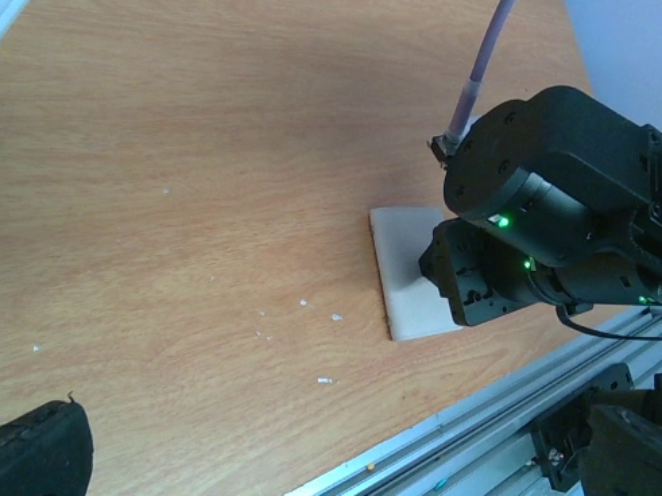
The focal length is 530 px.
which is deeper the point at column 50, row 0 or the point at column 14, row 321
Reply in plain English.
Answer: Probably the point at column 50, row 0.
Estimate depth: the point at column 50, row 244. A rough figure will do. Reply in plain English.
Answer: I'd estimate 11 in.
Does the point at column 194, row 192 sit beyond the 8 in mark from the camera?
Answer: yes
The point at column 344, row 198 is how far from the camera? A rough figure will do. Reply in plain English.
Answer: I'd say 16 in.
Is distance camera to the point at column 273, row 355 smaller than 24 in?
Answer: yes
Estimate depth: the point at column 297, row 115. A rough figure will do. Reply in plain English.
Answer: Estimated at 16 in.
